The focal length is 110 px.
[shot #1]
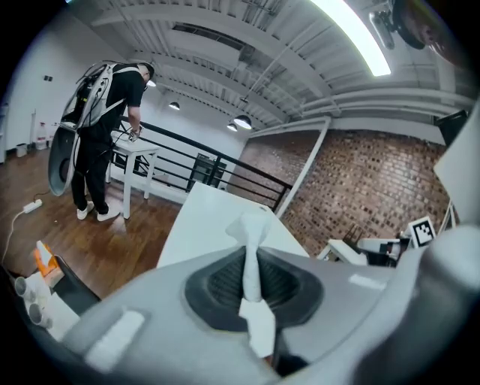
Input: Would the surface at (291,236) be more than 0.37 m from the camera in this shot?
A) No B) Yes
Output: B
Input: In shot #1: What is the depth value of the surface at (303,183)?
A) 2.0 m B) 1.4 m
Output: A
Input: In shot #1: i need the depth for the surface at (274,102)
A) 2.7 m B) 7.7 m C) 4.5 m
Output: A
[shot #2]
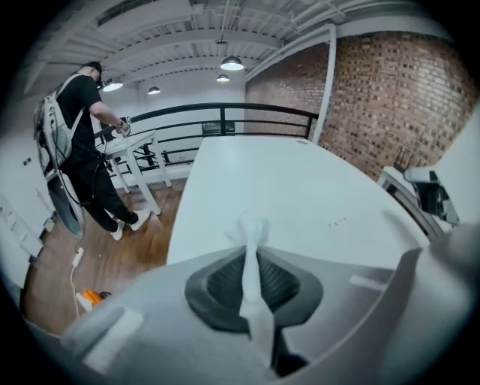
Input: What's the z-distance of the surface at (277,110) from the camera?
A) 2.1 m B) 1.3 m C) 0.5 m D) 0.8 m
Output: B
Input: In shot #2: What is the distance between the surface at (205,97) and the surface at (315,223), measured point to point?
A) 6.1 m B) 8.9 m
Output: A
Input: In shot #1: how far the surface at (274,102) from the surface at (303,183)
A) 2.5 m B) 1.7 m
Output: A
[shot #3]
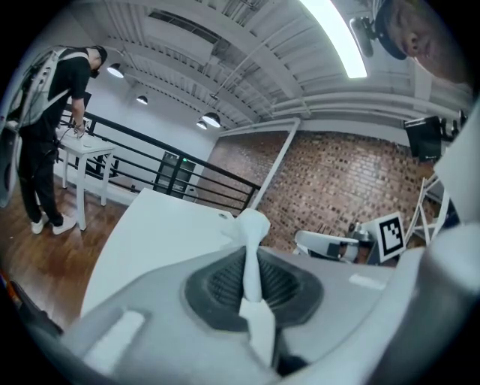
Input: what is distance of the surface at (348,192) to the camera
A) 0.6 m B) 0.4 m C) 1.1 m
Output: C
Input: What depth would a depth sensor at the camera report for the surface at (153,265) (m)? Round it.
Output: 0.2 m
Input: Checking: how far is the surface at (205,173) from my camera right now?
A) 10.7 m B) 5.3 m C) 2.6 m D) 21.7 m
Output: B
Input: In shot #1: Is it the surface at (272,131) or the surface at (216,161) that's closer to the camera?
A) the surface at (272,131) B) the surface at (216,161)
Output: B
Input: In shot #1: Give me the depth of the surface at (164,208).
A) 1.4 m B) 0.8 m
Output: A
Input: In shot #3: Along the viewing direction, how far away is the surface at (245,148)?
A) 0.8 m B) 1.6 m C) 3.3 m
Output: C
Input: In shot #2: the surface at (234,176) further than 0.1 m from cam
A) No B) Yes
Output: B
